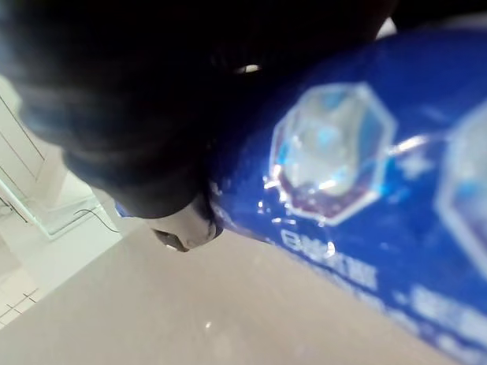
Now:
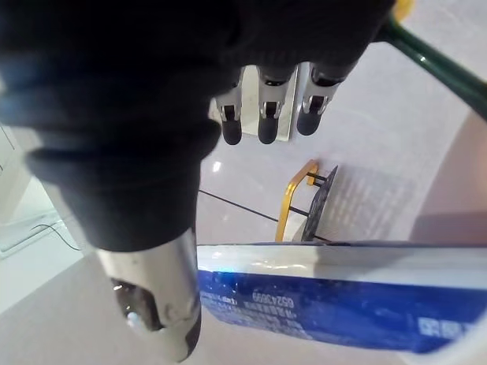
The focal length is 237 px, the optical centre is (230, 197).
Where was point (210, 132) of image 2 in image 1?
on the gripper
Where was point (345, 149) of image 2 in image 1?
hidden
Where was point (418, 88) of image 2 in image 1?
out of view
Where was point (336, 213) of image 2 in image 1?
hidden
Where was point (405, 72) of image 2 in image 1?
out of view
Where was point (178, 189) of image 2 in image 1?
on the gripper
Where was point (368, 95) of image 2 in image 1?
hidden
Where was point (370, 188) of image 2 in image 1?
hidden
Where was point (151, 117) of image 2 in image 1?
on the gripper
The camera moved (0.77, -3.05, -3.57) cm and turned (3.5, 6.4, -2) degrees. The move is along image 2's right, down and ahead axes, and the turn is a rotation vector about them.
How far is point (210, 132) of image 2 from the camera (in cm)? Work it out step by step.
Same point in image 1: it moves with the camera, so can't triangulate
Estimated depth ≈ 5.9 cm
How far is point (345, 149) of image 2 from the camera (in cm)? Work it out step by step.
Same point in image 1: hidden, so can't triangulate
Estimated depth ≈ 41.7 cm
